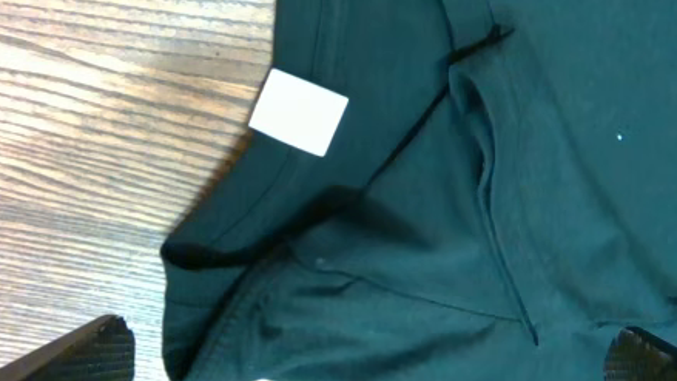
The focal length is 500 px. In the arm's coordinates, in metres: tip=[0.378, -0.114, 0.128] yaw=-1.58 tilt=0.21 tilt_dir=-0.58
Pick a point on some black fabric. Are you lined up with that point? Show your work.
Black fabric: at (585, 179)
Going straight down, the gripper lands at: (337, 158)
Gap right in the image: about 0.117 m
Gap up in the image: about -0.012 m
Image right, in the arm's axes = (cos(yaw), sin(yaw)) = (cos(-1.58), sin(-1.58)) = (-0.009, -1.000)
Image up, in the arm's axes = (-sin(yaw), cos(yaw)) = (1.000, -0.009)
Move = gap right * image right + gap up * image up = 0.117 * (-0.009, -1.000) + (-0.012) * (1.000, -0.009) = (-0.013, -0.117) m
New position = tip + move = (0.378, -0.114) + (-0.013, -0.117) = (0.365, -0.231) m
Distance to move = sqrt((-0.013)^2 + (-0.117)^2) = 0.118 m
Lined up (within 0.02 m)? 0.118 >= 0.02, so no
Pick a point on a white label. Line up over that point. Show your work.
White label: at (298, 111)
Going straight down, the gripper lands at: (337, 158)
Gap right in the image: about -0.017 m
Gap up in the image: about 0.022 m
Image right, in the arm's axes = (cos(yaw), sin(yaw)) = (cos(-1.58), sin(-1.58)) = (-0.009, -1.000)
Image up, in the arm's axes = (-sin(yaw), cos(yaw)) = (1.000, -0.009)
Move = gap right * image right + gap up * image up = -0.017 * (-0.009, -1.000) + 0.022 * (1.000, -0.009) = (0.022, 0.017) m
New position = tip + move = (0.378, -0.114) + (0.022, 0.017) = (0.400, -0.097) m
Distance to move = sqrt(0.022^2 + 0.017^2) = 0.028 m
Lined up already (within 0.02 m)? 0.028 >= 0.02, so no
